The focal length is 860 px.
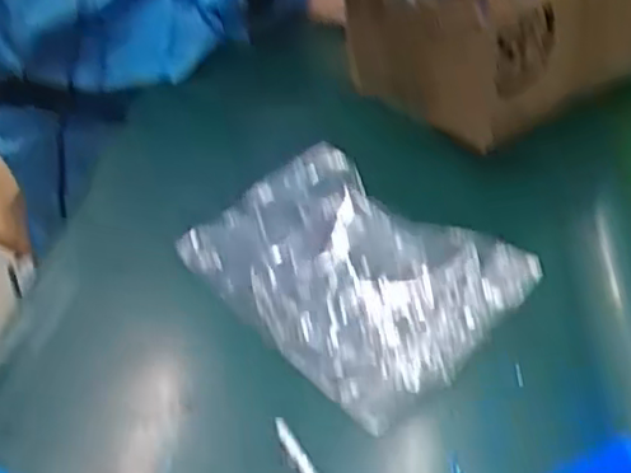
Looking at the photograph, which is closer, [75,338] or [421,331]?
[421,331]

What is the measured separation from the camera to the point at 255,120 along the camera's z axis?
0.821 meters

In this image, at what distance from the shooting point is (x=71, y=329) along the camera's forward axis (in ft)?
3.206

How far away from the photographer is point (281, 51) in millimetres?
773

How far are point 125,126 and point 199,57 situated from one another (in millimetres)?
139

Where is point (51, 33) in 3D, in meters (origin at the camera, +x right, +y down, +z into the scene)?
(-0.220, -0.169, 0.718)

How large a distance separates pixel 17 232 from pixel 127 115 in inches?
10.93

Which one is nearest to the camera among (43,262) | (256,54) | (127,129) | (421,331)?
(421,331)

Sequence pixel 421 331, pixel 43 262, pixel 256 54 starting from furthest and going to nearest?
pixel 43 262 → pixel 256 54 → pixel 421 331

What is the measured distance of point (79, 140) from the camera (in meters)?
0.889

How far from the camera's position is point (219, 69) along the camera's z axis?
782 mm

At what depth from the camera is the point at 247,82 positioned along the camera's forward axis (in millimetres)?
798

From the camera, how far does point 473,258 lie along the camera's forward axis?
463 millimetres

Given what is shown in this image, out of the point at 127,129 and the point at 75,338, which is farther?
the point at 75,338

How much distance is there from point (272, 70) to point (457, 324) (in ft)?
1.344

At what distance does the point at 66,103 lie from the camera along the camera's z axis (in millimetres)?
874

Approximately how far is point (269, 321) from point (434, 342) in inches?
3.86

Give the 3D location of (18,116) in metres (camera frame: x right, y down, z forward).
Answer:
(-0.303, -0.123, 0.879)

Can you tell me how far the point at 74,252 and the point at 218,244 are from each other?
45.6 cm

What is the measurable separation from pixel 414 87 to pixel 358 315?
236 millimetres

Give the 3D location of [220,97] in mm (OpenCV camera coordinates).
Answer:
(-87, -128, 793)

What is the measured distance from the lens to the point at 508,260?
1.536 feet
